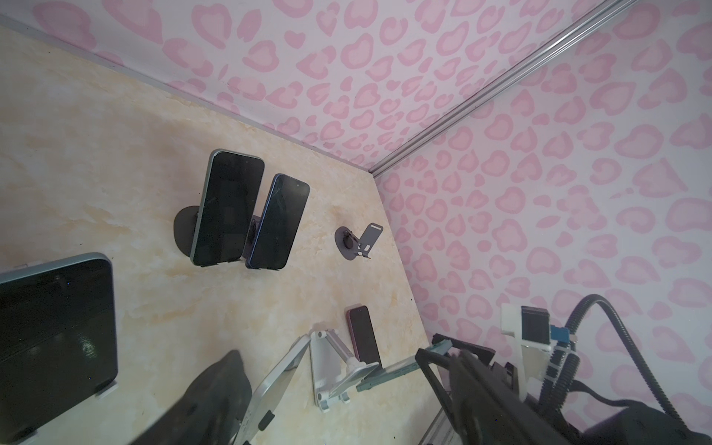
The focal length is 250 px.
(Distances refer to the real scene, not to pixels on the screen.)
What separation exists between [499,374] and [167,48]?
25.29 inches

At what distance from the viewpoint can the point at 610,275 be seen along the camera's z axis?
57.4 cm

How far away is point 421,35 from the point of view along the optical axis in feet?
1.720

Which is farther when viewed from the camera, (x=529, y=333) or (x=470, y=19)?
(x=470, y=19)

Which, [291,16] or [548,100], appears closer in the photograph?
[291,16]

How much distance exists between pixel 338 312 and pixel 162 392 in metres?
0.311

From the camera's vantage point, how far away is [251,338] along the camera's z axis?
37.0 centimetres

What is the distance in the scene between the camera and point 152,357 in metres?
0.281

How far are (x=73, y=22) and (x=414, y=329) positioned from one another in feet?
2.887

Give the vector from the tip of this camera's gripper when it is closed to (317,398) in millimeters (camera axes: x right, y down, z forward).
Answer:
(-47, 217, 313)

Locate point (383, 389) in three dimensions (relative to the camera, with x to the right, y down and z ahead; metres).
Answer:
(0.081, 0.336, 0.535)

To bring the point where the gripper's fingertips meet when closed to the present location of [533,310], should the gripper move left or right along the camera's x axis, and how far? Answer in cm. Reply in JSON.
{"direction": "right", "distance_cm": 20.5}

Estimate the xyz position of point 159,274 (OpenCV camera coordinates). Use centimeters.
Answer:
(-23.8, 6.1, 31.7)

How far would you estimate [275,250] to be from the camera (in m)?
0.413

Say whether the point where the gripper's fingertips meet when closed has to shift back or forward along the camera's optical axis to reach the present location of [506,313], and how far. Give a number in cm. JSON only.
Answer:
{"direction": "forward", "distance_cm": 18.8}

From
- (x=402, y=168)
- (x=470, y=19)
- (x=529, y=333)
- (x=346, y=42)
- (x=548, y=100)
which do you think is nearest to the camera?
(x=529, y=333)

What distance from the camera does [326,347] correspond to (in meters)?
0.465

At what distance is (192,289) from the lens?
33.8 cm

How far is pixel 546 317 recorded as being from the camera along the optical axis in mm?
263

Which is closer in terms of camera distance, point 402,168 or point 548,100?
point 548,100

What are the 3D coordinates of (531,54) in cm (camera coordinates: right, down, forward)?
(49.2, -41.8, 66.0)

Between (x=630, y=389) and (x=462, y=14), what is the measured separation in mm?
839

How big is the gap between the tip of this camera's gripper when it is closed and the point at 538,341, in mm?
271

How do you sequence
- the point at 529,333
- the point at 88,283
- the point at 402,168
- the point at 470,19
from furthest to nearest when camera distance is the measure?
the point at 402,168 > the point at 470,19 > the point at 529,333 > the point at 88,283

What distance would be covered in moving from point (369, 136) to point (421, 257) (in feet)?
1.357

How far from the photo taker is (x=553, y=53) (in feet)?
2.094

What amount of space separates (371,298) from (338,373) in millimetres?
200
